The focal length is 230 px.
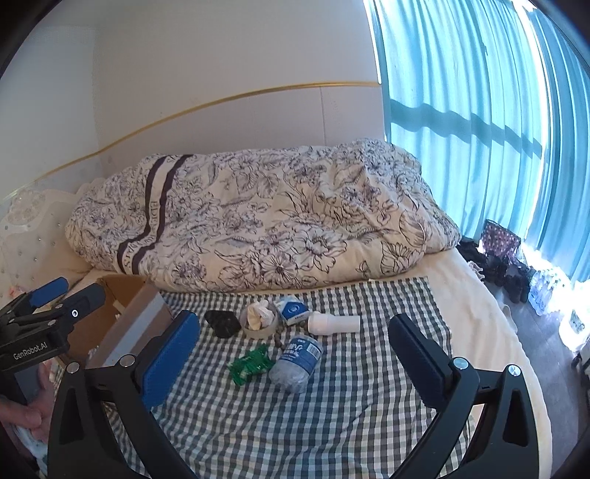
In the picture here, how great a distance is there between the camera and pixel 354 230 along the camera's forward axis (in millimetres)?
545

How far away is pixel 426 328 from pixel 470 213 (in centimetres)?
147.0

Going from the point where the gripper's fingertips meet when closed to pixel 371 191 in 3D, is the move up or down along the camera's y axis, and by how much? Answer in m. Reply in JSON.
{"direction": "up", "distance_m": 0.187}

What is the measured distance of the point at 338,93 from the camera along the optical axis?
3.225 ft

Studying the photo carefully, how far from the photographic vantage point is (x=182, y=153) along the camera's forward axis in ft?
3.97

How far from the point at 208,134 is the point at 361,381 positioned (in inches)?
53.39

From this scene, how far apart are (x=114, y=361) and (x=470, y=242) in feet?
6.88

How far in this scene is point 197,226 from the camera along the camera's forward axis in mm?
737

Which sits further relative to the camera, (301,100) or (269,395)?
(301,100)

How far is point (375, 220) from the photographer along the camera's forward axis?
1.742ft

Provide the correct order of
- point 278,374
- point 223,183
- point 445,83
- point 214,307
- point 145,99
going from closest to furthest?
point 278,374 < point 214,307 < point 223,183 < point 445,83 < point 145,99

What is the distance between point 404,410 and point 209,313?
1.368 feet

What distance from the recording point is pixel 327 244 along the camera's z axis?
0.54 metres

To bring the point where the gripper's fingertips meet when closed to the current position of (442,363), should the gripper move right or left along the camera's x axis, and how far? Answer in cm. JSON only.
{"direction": "right", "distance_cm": 5.3}

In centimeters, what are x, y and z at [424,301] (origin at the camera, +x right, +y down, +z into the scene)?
(27.8, 11.7, 42.2)

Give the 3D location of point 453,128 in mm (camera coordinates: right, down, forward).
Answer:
(979, -735, 1012)

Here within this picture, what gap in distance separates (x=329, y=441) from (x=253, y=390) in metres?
0.16

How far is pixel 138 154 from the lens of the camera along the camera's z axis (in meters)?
1.23

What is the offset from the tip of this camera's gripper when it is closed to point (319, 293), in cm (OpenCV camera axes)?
(5.4, 6.8, 37.8)

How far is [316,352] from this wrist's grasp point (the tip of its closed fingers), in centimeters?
25.8

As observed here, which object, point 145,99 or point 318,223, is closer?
point 318,223

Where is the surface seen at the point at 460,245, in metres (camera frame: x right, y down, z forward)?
(1.304, -0.012, 1.445)

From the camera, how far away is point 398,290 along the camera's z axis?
468 millimetres

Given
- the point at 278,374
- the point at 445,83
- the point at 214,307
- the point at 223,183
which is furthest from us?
the point at 445,83

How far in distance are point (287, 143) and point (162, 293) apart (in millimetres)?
969

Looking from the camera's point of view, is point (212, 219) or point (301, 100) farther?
point (301, 100)

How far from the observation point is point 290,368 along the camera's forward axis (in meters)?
0.32
